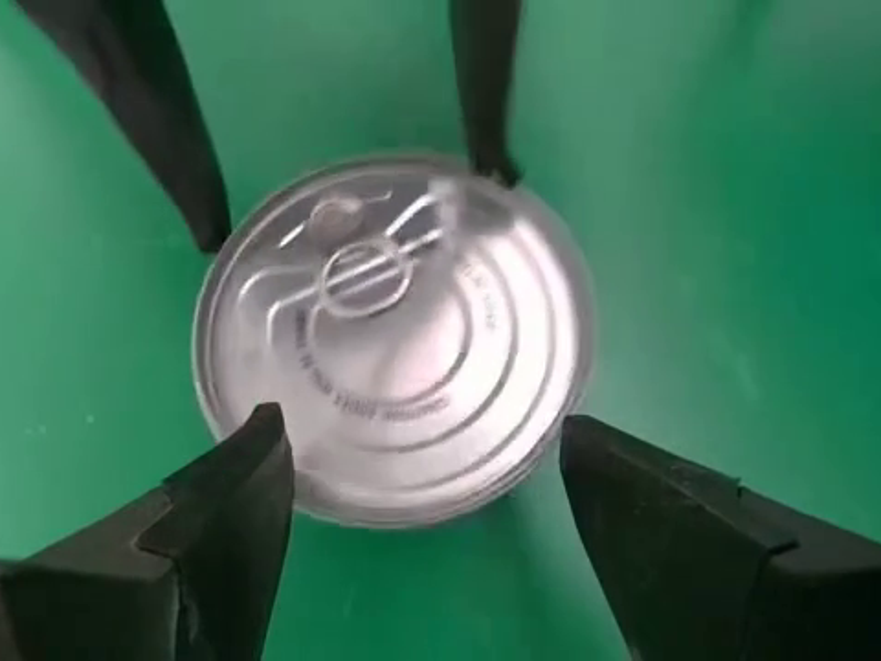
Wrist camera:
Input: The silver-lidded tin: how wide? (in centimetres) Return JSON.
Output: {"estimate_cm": 8.8}
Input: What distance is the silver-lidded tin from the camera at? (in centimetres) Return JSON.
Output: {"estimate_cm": 13.2}
